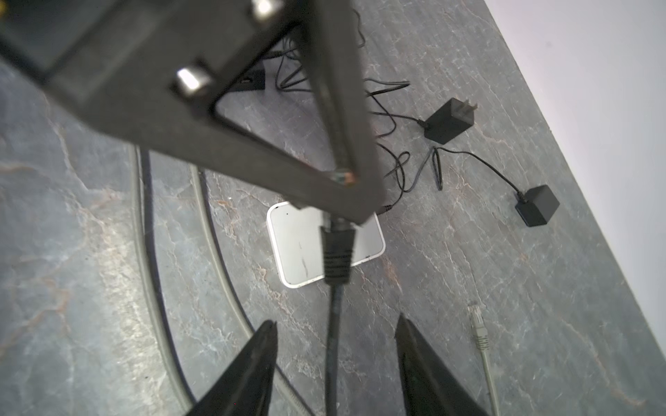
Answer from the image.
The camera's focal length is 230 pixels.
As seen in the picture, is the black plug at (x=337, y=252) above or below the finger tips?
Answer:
Above.
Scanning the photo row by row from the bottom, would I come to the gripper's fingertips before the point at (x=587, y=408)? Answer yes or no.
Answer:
No.
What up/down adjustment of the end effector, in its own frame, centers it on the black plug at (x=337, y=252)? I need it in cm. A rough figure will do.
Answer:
Up by 3 cm.
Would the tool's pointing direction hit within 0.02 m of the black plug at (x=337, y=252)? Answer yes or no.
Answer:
no
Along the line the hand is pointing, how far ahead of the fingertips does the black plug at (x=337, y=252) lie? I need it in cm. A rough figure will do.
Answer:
Approx. 1 cm.
